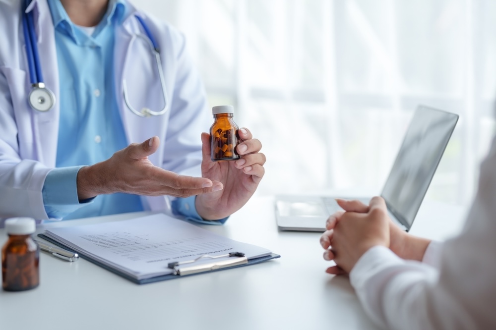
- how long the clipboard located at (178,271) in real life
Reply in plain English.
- It's 29.3 centimetres long.
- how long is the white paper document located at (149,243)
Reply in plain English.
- Best guess, 29.6 centimetres.
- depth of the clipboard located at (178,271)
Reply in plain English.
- About 85.5 centimetres from the camera.
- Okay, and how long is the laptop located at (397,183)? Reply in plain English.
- Best guess, 32.6 centimetres.
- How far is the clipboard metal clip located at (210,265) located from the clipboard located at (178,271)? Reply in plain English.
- Straight line: 4.1 centimetres.
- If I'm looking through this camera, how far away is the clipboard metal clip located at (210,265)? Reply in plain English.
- That's 87.6 centimetres.
